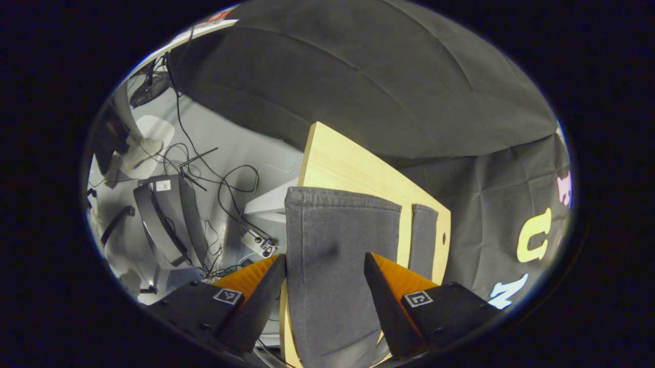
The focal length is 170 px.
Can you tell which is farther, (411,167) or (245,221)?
(411,167)

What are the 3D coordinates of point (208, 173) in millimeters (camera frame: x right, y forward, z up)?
(-764, 861, 100)

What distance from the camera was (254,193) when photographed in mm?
1045

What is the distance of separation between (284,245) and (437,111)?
140.2cm

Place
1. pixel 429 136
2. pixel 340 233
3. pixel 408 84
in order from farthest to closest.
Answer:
pixel 429 136, pixel 408 84, pixel 340 233

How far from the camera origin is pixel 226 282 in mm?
75

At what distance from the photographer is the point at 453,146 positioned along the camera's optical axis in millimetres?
943

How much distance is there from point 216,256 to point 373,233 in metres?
1.001

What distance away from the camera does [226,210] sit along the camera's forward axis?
89.6 cm

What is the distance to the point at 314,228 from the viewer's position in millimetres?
174

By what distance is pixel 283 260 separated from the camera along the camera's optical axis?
5.43 inches

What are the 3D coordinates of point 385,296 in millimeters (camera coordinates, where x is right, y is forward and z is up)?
(38, 77, -78)

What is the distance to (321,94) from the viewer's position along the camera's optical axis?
2.366 feet

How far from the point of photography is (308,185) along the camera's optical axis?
22.0 centimetres

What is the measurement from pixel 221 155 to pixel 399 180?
1.078 meters

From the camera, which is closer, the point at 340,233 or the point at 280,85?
the point at 340,233

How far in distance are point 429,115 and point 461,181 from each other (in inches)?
27.03

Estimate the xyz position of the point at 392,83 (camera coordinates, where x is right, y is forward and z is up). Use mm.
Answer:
(314, 583, 561)

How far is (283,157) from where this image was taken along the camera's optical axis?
124.1 cm

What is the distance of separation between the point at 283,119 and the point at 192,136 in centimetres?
67.4

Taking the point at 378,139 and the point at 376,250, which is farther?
the point at 378,139

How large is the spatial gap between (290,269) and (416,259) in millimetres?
405

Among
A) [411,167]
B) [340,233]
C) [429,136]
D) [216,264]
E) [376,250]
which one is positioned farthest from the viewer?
[411,167]
